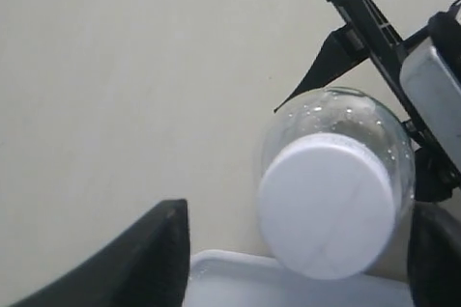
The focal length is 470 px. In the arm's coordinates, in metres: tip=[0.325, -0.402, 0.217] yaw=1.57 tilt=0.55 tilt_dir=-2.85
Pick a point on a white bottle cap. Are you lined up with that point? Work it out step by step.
White bottle cap: pixel (327, 204)
Spot straight below the gripper: (316, 229)
Gap right in the picture ≈ 0.003 m
Gap up in the picture ≈ 0.007 m
Picture right, in the arm's axes = (cos(yaw), sin(yaw)) = (cos(1.57), sin(1.57)) = (0.001, 1.000)
Picture up, in the arm's axes = (-sin(yaw), cos(yaw)) = (-1.000, 0.001)
Move = gap right × picture right + gap up × picture up = 0.003 × (0.001, 1.000) + 0.007 × (-1.000, 0.001) = (-0.007, 0.003) m
Target = tip + move = (0.325, -0.402) + (-0.007, 0.003) = (0.318, -0.399) m
Distance to move = √((-0.007)² + 0.003²) = 0.008 m
Lined up (within 0.02 m)? 0.008 < 0.02, so yes
